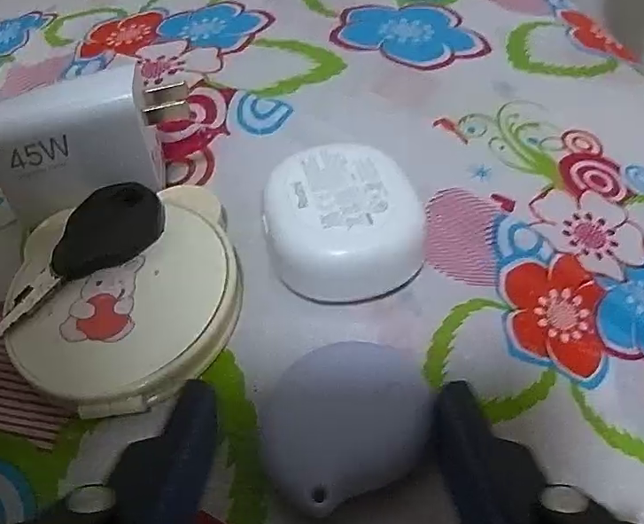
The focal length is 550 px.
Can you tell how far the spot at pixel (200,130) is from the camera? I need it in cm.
20.8 cm
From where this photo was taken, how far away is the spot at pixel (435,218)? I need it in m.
0.168 m
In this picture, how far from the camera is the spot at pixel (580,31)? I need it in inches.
10.4 in
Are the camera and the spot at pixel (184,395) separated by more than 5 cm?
yes
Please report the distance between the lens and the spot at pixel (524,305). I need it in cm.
14.3 cm
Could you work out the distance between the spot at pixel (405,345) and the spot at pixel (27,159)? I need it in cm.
12.8 cm
